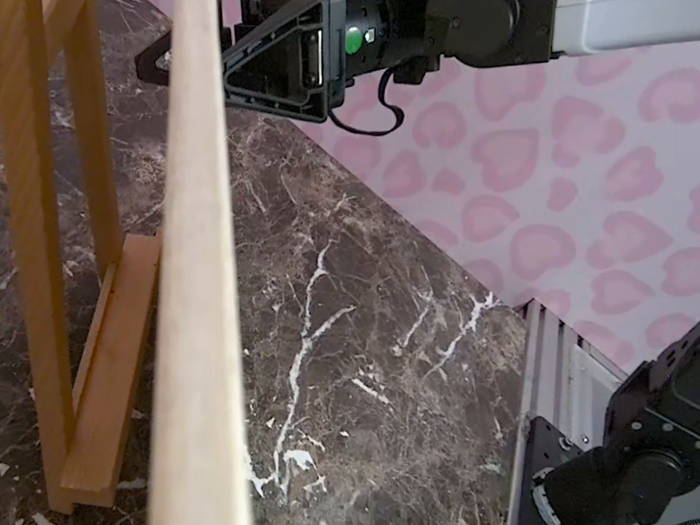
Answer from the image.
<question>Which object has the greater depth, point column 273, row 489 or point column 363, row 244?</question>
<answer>Point column 363, row 244</answer>
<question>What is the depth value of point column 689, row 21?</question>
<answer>About 41.3 cm</answer>
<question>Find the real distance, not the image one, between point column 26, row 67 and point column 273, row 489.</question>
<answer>About 30.8 cm</answer>
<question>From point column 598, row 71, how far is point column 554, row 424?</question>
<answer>About 35.4 cm</answer>
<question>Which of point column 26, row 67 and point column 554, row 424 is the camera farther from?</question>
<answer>Point column 554, row 424</answer>
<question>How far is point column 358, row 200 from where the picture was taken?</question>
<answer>About 74.4 cm</answer>
